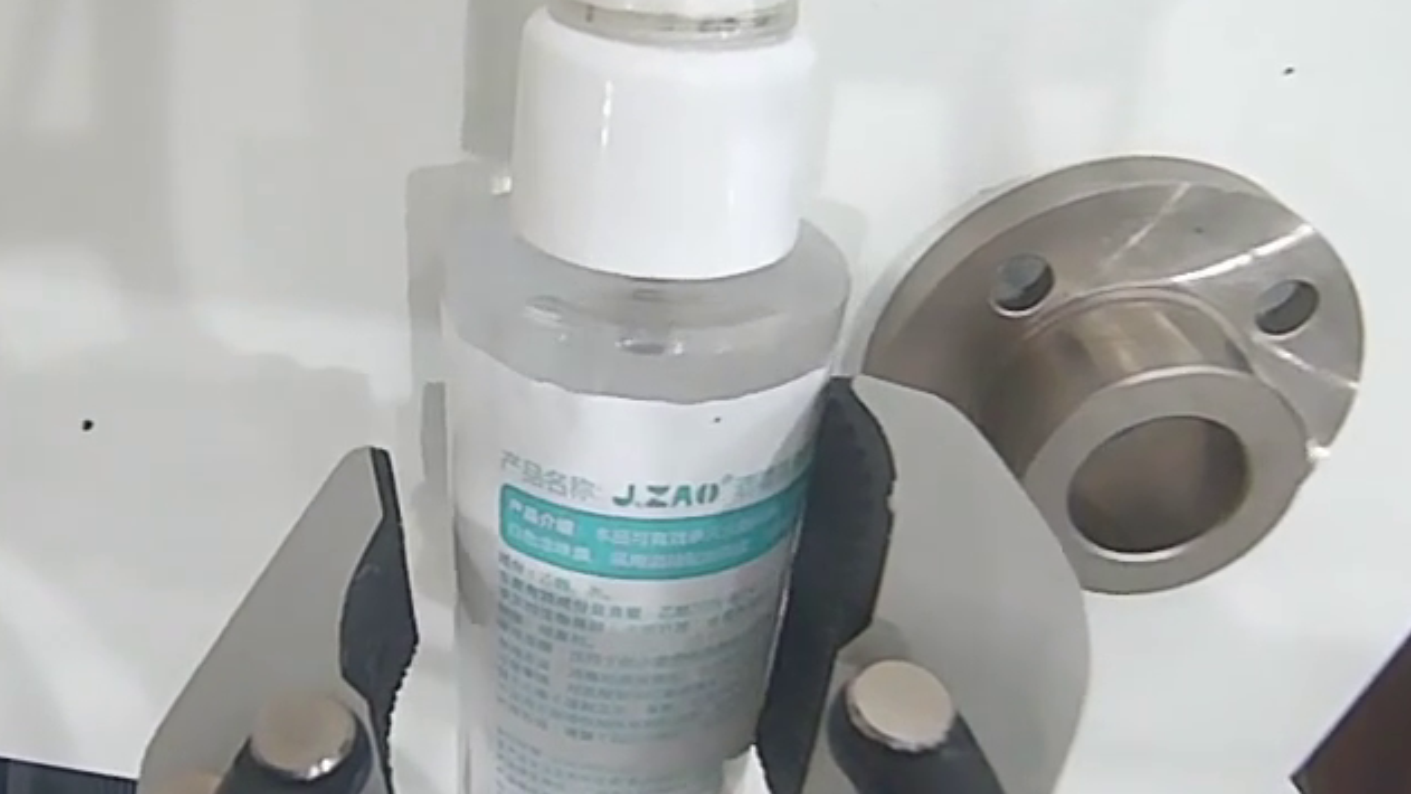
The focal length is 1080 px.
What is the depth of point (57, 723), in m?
0.181
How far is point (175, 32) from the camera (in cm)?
11.3
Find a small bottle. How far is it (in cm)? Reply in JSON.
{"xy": [645, 307], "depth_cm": 8.9}
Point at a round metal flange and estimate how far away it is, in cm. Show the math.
Pixel: (1143, 332)
Opposite edges: (987, 201), (1292, 497)
Size in the image = √((1292 - 987)² + (497 - 201)²) = 425 px
Actual size ≈ 4.5 cm
Distance from the camera = focal length × actual size / size in the image = 1080 × 4.5 / 425 = 11.4 cm
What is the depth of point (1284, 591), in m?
0.147
